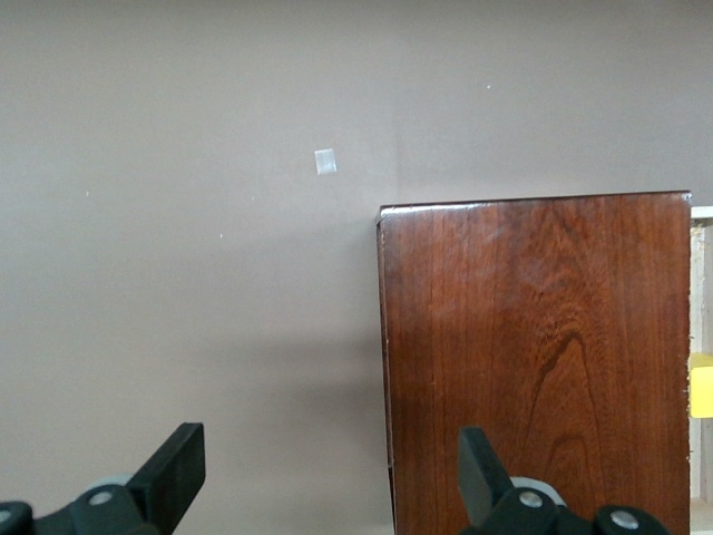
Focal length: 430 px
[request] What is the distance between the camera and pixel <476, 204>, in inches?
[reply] About 13.9 inches.
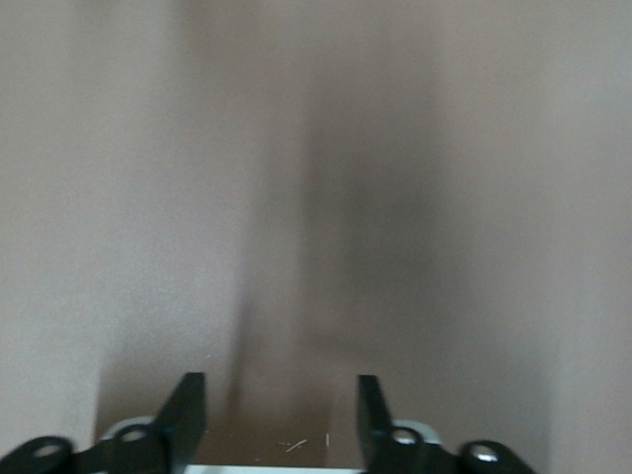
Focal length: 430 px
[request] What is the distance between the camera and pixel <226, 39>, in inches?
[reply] About 13.4 inches.
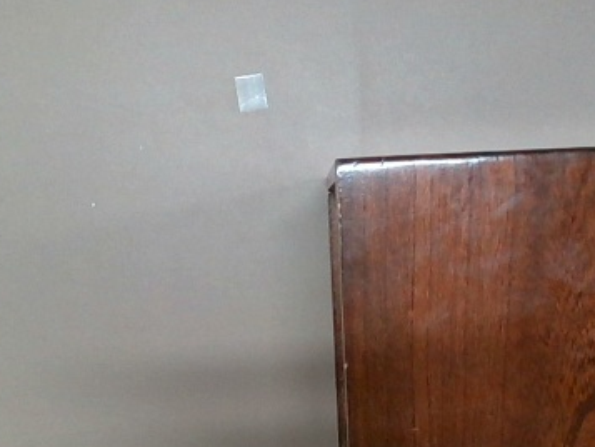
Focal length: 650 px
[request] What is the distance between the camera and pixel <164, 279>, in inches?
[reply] About 22.1 inches.
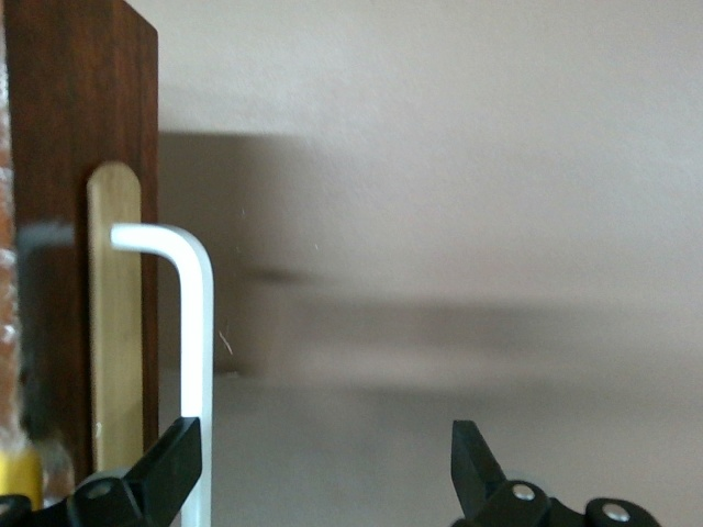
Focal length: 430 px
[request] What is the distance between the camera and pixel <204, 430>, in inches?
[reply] About 6.0 inches.
